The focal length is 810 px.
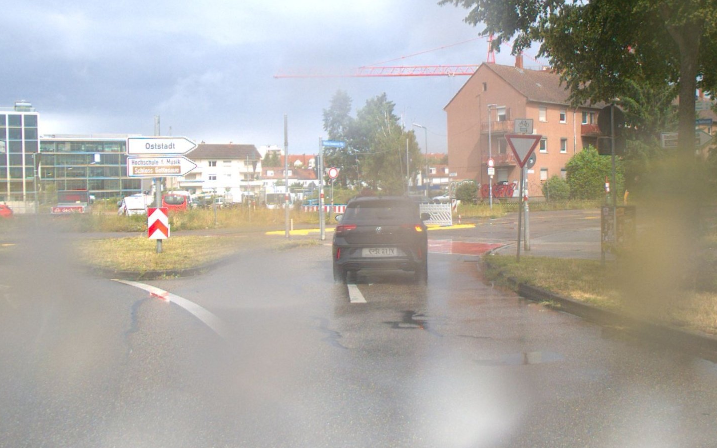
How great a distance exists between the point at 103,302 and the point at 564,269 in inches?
451

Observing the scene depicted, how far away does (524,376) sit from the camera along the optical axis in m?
17.7

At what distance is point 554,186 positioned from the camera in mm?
69235

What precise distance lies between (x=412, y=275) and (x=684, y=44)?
19.0 ft

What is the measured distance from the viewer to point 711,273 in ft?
39.6

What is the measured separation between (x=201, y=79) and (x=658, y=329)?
14668 millimetres

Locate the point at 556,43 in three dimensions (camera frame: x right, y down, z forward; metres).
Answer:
(3.81, -3.32, 15.27)

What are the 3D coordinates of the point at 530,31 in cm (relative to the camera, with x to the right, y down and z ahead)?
(320, -340, 1475)

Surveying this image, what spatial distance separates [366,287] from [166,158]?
8694 mm

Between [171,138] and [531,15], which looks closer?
[531,15]

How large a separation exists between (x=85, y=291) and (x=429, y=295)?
10.3 metres

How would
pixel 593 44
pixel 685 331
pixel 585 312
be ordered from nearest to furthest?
pixel 685 331
pixel 585 312
pixel 593 44

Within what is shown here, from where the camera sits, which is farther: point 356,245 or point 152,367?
point 356,245

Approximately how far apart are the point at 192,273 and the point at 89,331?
4853mm

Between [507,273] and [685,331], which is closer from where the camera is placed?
[685,331]

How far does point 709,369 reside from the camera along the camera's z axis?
7171 millimetres

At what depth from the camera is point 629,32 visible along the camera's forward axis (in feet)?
48.6

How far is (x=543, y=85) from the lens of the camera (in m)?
17.4

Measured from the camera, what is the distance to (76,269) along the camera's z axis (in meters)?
19.4

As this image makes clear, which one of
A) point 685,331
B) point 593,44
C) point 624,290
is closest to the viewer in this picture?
point 685,331

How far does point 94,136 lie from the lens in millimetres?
20368

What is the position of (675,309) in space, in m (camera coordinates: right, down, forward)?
(3.92, 1.01, 9.85)

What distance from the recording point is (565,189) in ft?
227
